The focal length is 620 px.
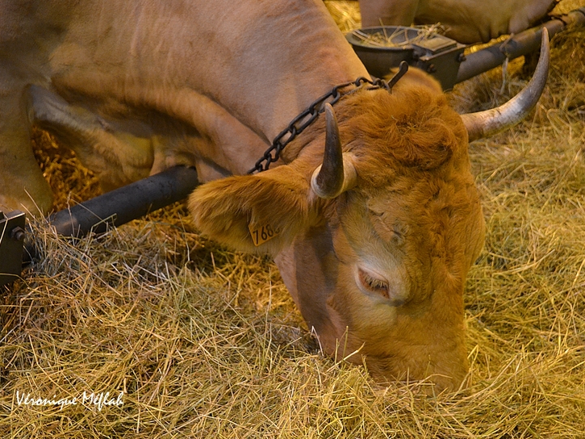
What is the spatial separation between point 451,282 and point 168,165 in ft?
5.56

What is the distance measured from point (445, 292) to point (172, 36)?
170 cm

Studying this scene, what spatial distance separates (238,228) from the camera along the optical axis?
2.32 metres

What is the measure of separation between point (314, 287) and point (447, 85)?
97.6 inches

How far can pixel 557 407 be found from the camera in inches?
102

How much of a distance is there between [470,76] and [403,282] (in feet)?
10.1

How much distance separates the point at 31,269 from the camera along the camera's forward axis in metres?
2.67

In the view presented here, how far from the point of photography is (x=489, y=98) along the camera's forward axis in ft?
19.5

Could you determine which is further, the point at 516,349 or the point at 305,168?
the point at 516,349

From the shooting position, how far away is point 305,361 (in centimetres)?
257

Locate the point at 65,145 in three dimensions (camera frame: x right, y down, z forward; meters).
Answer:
(-1.33, -0.43, 3.64)

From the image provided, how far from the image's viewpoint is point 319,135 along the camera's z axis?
2419mm

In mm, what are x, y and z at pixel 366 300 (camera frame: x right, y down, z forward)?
(287, 314, 2412)

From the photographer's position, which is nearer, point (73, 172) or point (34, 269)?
point (34, 269)

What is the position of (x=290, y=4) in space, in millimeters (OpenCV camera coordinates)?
(-11, -942, 2725)

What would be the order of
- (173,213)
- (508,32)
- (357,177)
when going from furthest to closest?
(508,32), (173,213), (357,177)

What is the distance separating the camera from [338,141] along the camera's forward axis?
193cm

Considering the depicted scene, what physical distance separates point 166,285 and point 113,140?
928 mm

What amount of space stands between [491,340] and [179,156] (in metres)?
1.90

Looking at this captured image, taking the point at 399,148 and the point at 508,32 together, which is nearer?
the point at 399,148

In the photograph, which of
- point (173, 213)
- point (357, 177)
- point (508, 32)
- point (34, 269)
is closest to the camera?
point (357, 177)

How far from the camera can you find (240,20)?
8.95ft

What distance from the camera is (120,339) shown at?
2595 mm
